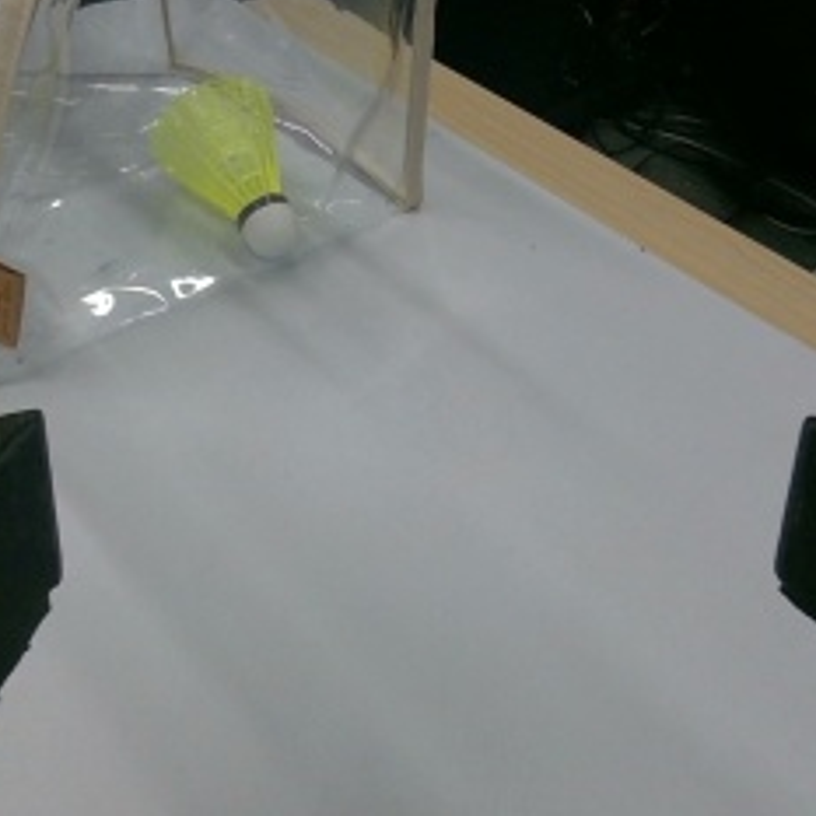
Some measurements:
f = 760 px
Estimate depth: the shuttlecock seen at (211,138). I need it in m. 0.355
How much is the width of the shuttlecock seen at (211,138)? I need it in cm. 4.7
